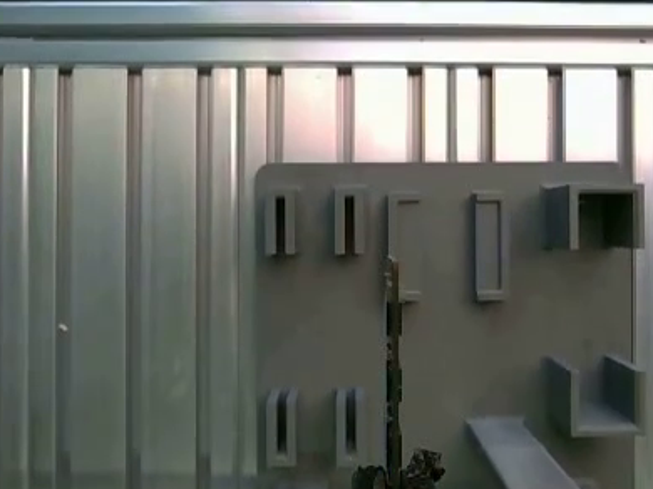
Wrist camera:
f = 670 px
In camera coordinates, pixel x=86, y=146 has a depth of 14.6 inches.
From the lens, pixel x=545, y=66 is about 14.3 inches away.
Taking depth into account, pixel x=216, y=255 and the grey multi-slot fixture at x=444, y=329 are 5.2 inches apart.
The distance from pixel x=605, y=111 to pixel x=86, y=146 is 11.5 inches.
